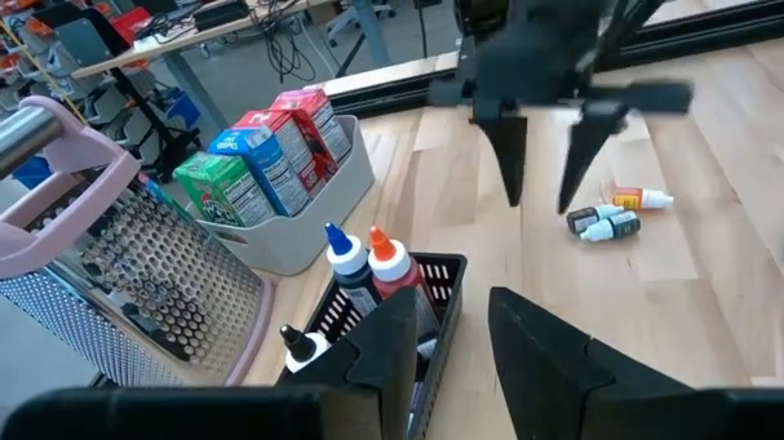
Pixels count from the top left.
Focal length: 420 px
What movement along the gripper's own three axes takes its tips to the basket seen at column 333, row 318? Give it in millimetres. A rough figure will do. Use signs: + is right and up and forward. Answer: -80, -127, +208
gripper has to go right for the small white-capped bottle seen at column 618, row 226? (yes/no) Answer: yes
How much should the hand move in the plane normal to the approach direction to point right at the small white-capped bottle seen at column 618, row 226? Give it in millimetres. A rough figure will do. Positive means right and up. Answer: +161, -58
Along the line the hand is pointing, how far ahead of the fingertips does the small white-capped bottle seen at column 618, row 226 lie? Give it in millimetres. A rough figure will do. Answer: 242
